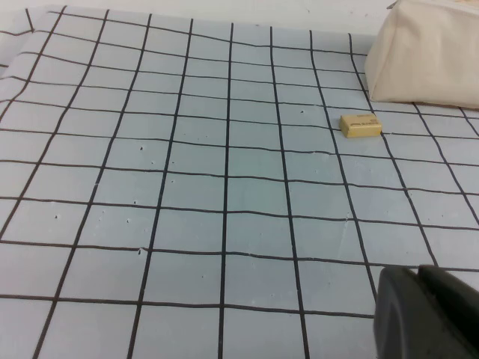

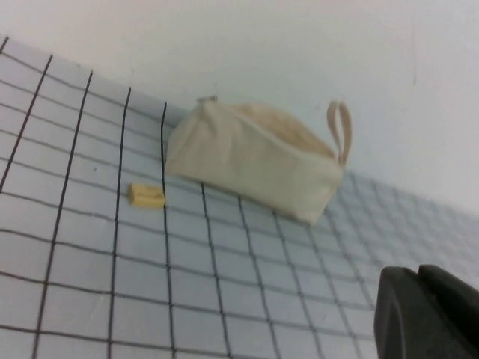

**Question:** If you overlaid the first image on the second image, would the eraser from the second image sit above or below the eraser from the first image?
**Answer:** below

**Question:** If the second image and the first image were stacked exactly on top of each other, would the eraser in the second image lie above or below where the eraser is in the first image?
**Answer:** below

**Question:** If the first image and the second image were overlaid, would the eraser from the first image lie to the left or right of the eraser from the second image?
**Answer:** right

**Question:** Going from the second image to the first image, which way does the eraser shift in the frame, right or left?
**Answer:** right

